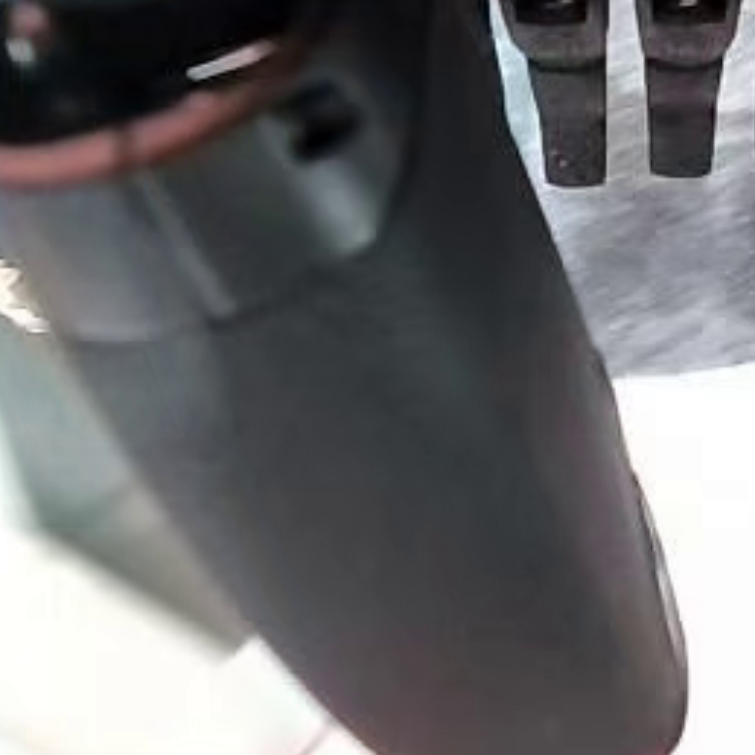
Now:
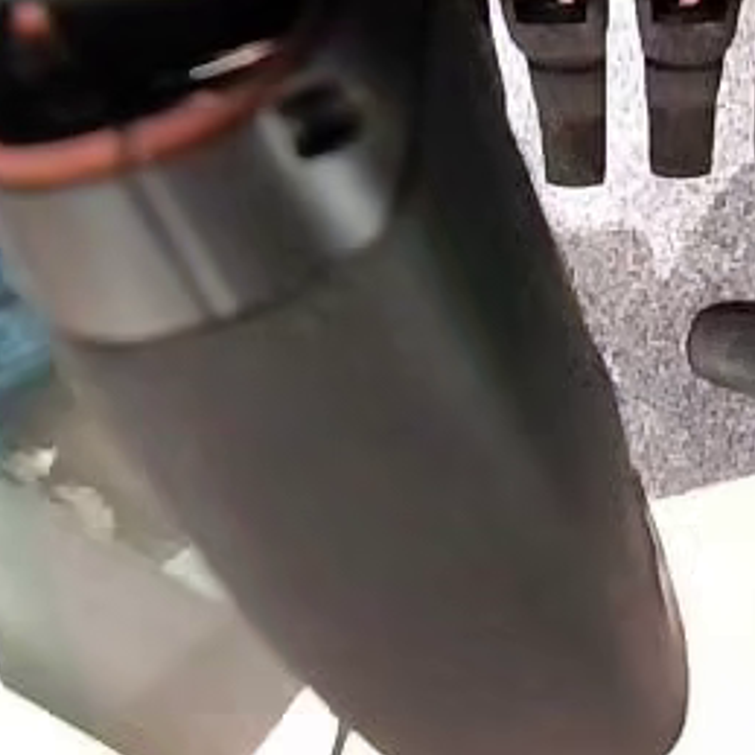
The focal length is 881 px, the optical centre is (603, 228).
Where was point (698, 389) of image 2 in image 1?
[753, 258]
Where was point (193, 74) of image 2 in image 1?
on the gripper
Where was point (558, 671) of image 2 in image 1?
on the gripper
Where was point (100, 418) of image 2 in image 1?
on the gripper
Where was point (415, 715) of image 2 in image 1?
on the gripper
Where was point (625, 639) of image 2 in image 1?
on the gripper
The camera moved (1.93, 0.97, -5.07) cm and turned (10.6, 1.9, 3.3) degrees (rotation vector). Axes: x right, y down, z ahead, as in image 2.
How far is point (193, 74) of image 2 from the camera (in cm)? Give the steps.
In image 1: it moves with the camera, so can't triangulate
Depth ≈ 5.3 cm
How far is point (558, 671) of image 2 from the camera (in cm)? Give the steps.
In image 1: it moves with the camera, so can't triangulate
Depth ≈ 8.9 cm
